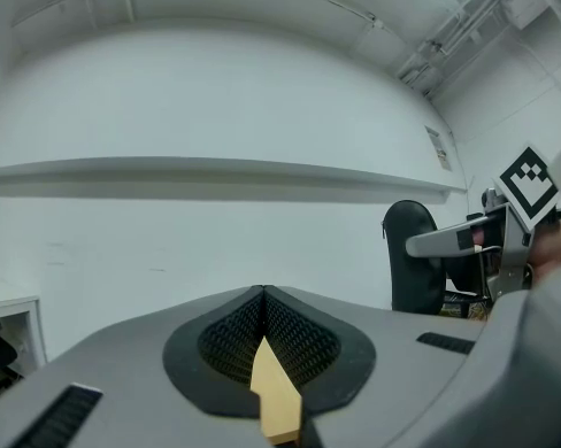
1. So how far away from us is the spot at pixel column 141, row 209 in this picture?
I'd estimate 70.4 cm.
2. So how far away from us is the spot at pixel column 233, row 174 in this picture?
I'd estimate 88.0 cm.
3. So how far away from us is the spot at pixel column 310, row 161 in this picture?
I'd estimate 86.9 cm.
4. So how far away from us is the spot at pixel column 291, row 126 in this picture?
I'd estimate 87.3 cm.
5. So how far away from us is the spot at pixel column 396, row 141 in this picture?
I'd estimate 121.8 cm.
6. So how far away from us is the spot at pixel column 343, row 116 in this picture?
I'd estimate 104.3 cm.
